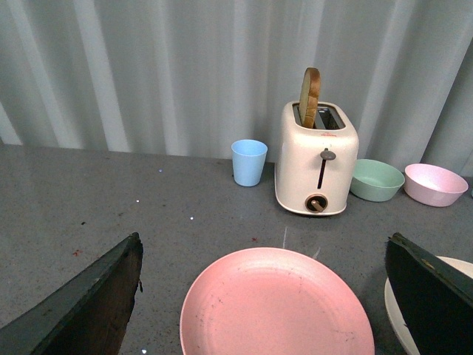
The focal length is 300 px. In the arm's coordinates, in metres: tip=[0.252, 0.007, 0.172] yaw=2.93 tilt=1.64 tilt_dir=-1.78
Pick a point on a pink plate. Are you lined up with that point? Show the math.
Pink plate: pixel (278, 307)
Spot straight below the gripper: below the picture
Gap right in the picture ≈ 0.054 m
Gap up in the picture ≈ 0.202 m
Picture right, in the arm's axes = (cos(yaw), sin(yaw)) = (cos(2.93), sin(2.93)) = (-0.978, 0.210)
Picture up, in the arm's axes = (-sin(yaw), cos(yaw)) = (-0.210, -0.978)
Move = gap right × picture right + gap up × picture up = 0.054 × (-0.978, 0.210) + 0.202 × (-0.210, -0.978) = (-0.095, -0.186) m
New position = tip + move = (0.252, 0.007) + (-0.095, -0.186) = (0.157, -0.179) m
Distance to move = √((-0.095)² + (-0.186)²) = 0.209 m
Lined up (within 0.02 m)? 0.209 ≥ 0.02, so no
